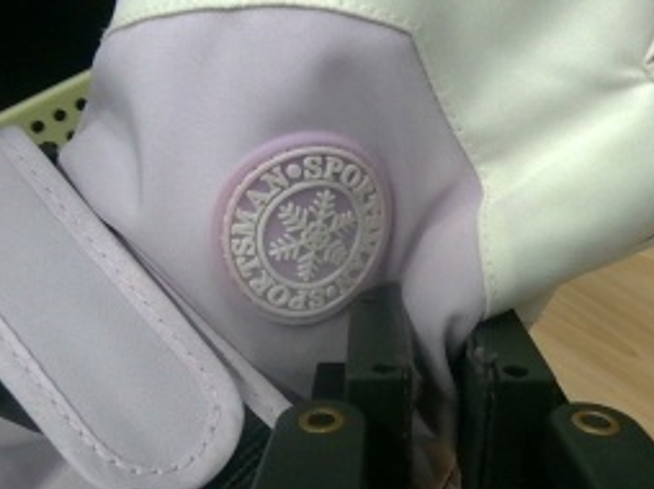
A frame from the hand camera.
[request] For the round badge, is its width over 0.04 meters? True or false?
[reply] False.
